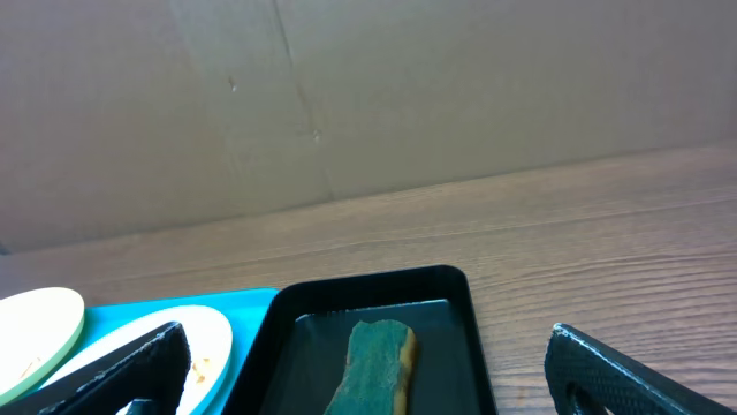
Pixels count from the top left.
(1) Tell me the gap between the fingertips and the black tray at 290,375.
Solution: Around 26.1 centimeters.
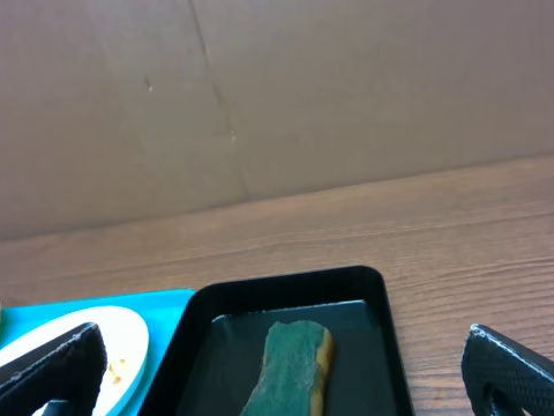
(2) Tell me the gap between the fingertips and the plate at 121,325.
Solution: Around 34.9 centimeters.
